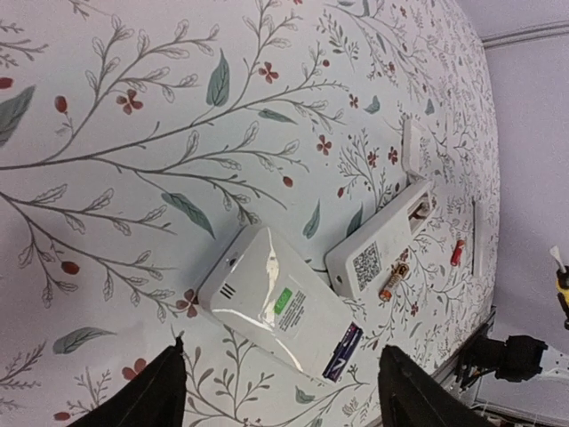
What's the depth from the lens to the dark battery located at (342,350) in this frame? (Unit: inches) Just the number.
7.8
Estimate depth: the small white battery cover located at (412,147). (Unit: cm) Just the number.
27.9
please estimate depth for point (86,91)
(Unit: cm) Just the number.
11.0
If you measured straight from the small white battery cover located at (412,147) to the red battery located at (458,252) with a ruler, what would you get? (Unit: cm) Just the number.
19.2
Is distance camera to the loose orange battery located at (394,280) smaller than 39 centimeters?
Yes
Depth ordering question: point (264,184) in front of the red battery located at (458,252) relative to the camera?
Yes
